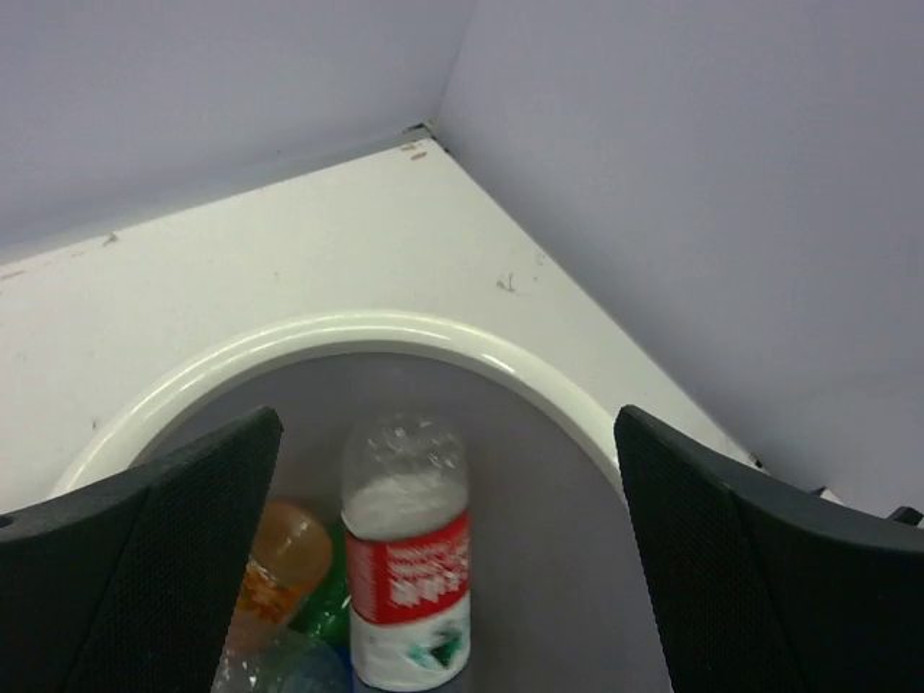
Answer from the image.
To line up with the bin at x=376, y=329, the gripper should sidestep left.
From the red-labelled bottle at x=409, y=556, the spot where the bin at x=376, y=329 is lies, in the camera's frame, 1.4cm to the left, 11.1cm up and 1.5cm back.
